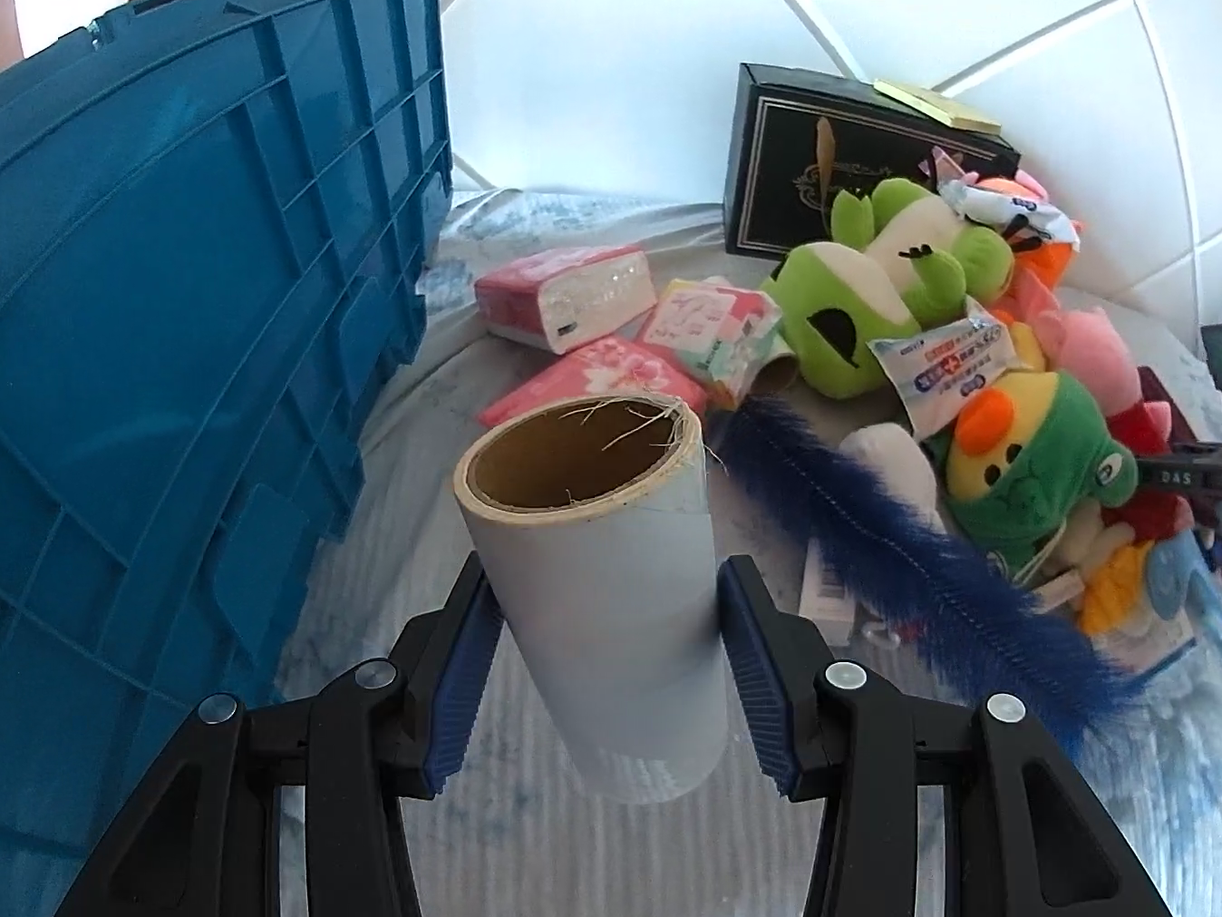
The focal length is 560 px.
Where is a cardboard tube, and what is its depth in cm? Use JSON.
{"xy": [631, 724], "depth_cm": 10.5}
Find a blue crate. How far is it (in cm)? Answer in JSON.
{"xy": [168, 237], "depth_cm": 11.4}
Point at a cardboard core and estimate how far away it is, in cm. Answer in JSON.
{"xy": [570, 453], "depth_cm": 12.2}
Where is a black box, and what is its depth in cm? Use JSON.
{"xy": [777, 209], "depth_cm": 50.4}
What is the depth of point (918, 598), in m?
0.237
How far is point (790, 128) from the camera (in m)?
0.439
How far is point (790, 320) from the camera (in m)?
0.386
